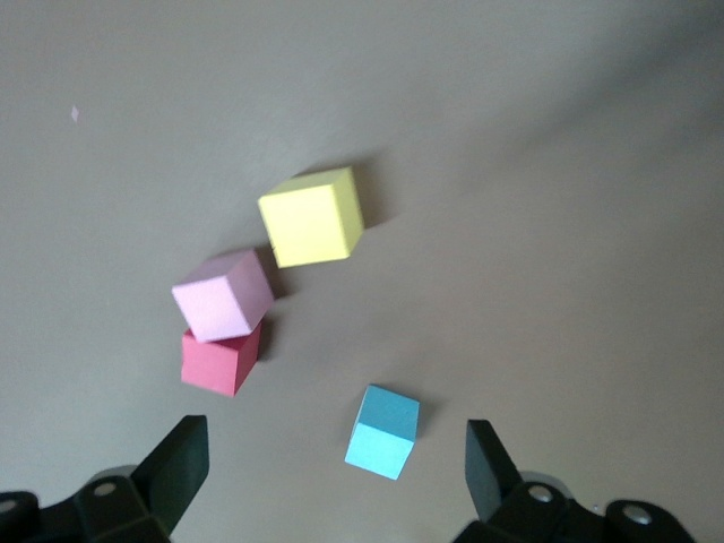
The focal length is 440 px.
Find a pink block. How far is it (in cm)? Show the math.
Location: (217, 367)
Edges: (183, 358), (256, 360)
Apparent size = √((256 - 183)² + (360 - 358)²) = 73 px
True size ≈ 7.6 cm
Depth = focal length × true size / apparent size = 440 × 7.6 / 73 = 45.8 cm
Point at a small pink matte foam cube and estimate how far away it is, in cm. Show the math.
Location: (224, 296)
Edges: (184, 316), (266, 280)
Apparent size = √((266 - 184)² + (316 - 280)²) = 90 px
True size ≈ 8.3 cm
Depth = focal length × true size / apparent size = 440 × 8.3 / 90 = 40.6 cm
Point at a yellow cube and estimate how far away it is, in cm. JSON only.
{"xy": [310, 214], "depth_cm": 33.9}
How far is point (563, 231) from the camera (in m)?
0.370
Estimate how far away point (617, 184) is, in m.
0.347
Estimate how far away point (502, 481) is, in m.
0.115
